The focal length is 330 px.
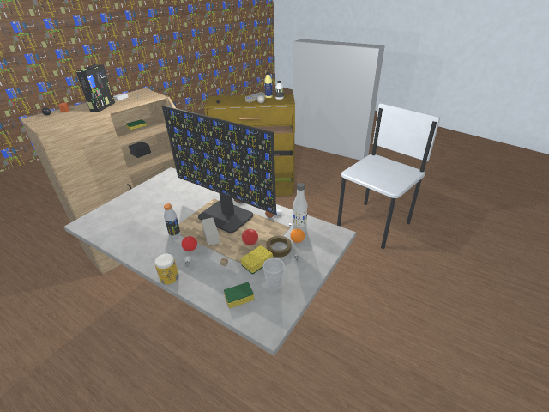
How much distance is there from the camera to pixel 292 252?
1348 millimetres

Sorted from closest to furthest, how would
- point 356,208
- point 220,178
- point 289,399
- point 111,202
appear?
point 220,178, point 289,399, point 111,202, point 356,208

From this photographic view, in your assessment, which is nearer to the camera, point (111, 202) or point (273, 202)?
point (273, 202)

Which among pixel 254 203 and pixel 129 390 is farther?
pixel 129 390

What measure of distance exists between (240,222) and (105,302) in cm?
114.9

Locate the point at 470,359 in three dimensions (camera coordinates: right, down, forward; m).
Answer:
(0.991, 0.774, 1.680)

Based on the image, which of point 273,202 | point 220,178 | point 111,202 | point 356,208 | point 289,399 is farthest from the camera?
point 356,208

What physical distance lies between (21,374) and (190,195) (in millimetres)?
1235

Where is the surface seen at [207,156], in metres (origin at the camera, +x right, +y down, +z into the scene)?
(-0.285, -0.209, 1.406)

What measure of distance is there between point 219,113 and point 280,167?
0.621m

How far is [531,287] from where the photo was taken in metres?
2.036

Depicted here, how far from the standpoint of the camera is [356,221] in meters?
2.619

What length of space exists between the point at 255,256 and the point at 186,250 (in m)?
0.290

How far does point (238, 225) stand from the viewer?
58.41 inches

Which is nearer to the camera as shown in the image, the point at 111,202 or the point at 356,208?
the point at 111,202

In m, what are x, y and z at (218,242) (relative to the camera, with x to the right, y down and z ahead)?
(-0.237, 0.154, 1.399)

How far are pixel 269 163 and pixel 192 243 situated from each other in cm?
45.4

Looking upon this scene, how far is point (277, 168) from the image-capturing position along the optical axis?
2594 millimetres

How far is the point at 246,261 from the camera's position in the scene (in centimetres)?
125.7

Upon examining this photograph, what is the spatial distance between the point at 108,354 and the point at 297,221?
4.127ft

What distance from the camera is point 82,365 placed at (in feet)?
5.606

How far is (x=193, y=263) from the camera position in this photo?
1315mm

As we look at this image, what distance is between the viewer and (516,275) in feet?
6.965
